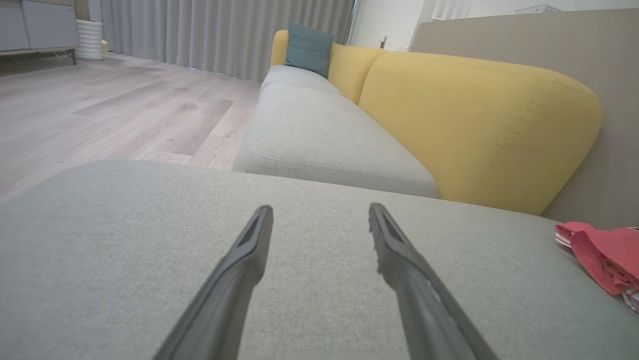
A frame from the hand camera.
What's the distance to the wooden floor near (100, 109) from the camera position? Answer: I'd say 139.7 centimeters.
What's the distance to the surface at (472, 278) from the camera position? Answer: I'd say 28.3 centimeters.
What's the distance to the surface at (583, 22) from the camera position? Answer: I'd say 66.9 centimeters.
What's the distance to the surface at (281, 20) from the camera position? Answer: I'd say 306.9 centimeters.
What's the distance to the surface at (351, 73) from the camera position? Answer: I'd say 175.6 centimeters.
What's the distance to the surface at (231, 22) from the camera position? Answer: I'd say 300.7 centimeters.
